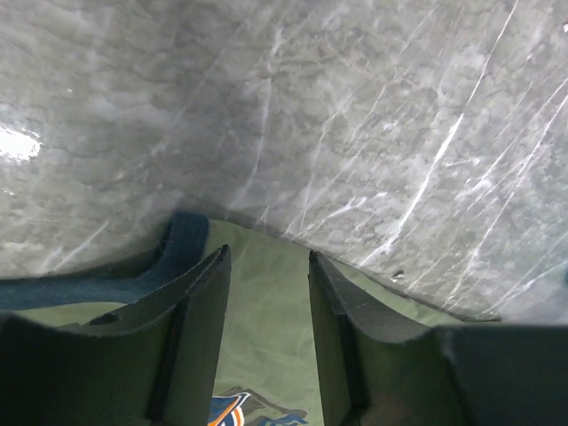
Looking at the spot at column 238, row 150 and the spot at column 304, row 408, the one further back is the spot at column 304, row 408.
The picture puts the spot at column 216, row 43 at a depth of 13.4 centimeters.
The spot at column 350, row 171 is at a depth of 19.6 centimeters.
